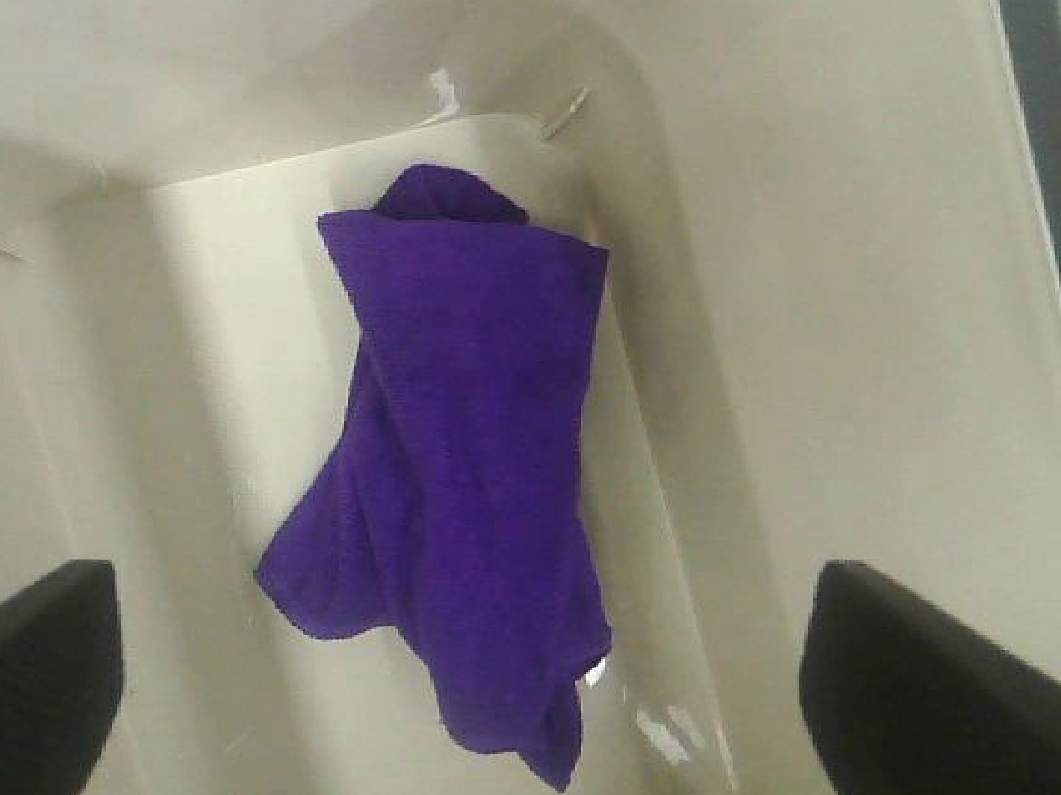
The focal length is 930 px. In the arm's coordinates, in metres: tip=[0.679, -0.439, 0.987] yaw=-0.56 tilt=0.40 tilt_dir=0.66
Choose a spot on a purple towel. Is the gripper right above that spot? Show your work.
Purple towel: at (466, 458)
Where the gripper would land: (372, 490)
Offset right in the image ≈ 0.027 m
Offset up in the image ≈ 0.011 m
Image right, in the arm's axes = (cos(yaw), sin(yaw)) = (cos(-0.56), sin(-0.56)) = (0.847, -0.531)
Image up, in the arm's axes = (-sin(yaw), cos(yaw)) = (0.531, 0.847)
Move = offset right * image right + offset up * image up = 0.027 * (0.847, -0.531) + 0.011 * (0.531, 0.847) = (0.029, -0.005) m
New position = tip + move = (0.679, -0.439) + (0.029, -0.005) = (0.708, -0.444) m
Distance to move = sqrt(0.029^2 + (-0.005)^2) = 0.029 m
Lined up (within 0.02 m)? 0.029 >= 0.02, so no
